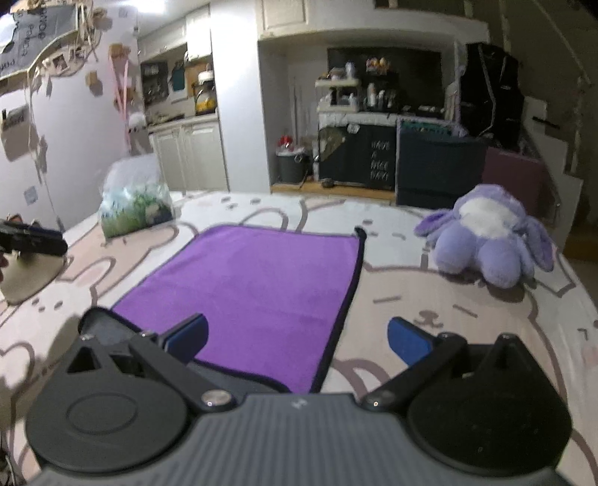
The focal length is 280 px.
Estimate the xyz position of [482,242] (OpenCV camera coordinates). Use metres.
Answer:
(0.244, -0.015, 0.311)

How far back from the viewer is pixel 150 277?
38.3cm

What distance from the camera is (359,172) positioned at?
6.804ft

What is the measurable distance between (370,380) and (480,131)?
1.90 m

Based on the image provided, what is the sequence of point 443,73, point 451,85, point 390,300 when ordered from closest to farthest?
point 390,300, point 451,85, point 443,73

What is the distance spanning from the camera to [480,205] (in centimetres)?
36.7

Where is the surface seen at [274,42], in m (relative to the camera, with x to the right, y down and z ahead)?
(-0.196, -1.686, 1.747)

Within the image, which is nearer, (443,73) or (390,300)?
(390,300)

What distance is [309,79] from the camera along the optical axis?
83.55 inches

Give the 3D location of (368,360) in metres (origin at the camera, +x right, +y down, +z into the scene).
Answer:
(0.068, 0.104, 0.252)

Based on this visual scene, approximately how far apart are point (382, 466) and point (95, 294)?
47.4cm

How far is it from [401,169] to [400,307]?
90.4 centimetres

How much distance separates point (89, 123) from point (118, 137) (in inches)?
6.79

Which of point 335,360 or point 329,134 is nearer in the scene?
point 335,360

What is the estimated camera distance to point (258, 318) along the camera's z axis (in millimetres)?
309

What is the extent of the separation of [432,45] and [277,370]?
7.759 feet

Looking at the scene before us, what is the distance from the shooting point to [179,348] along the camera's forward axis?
102mm

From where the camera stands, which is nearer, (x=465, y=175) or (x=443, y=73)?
(x=465, y=175)

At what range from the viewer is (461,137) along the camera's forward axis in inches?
37.02

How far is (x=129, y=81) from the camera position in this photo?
0.92m

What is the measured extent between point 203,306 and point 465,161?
1.11 m

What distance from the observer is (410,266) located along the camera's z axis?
37.8cm

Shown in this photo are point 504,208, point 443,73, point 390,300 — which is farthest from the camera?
point 443,73
